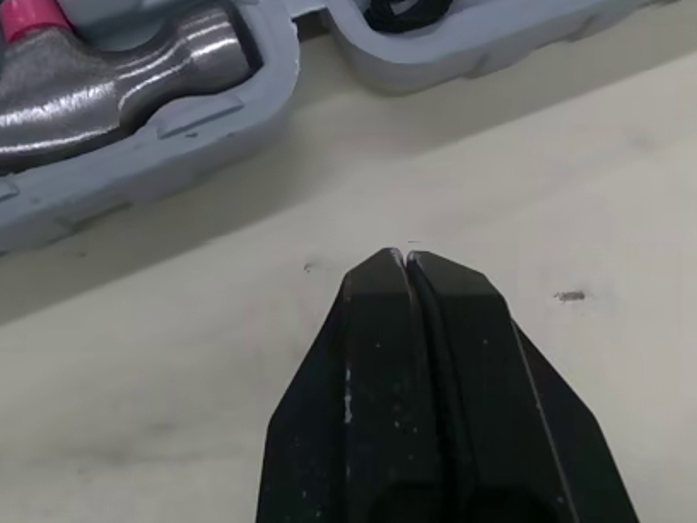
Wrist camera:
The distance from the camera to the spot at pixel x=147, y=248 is 13.4 cm.
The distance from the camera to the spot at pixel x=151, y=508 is 12.7 cm.
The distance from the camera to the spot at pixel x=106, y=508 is 12.7 cm.
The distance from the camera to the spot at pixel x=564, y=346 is 13.3 cm.
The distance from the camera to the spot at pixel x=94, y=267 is 13.3 cm.
